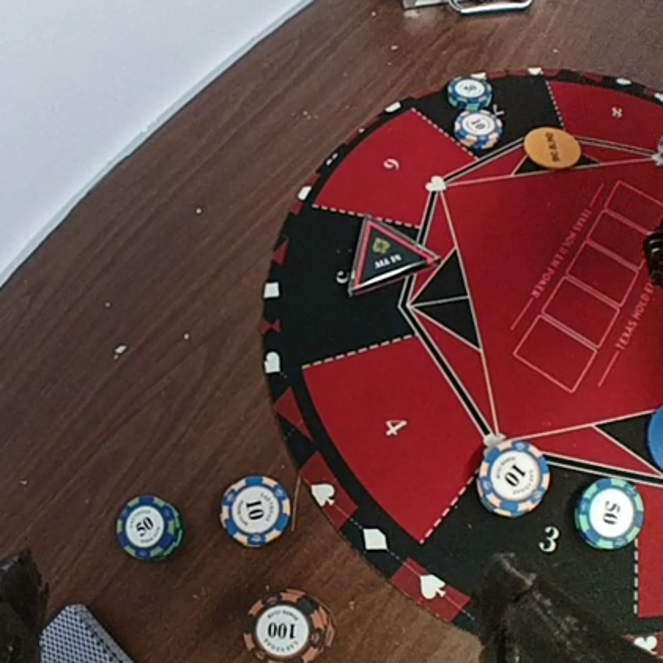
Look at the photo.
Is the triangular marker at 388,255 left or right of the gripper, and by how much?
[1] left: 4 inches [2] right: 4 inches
2
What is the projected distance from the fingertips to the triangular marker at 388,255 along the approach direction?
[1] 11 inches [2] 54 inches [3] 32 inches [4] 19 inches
1
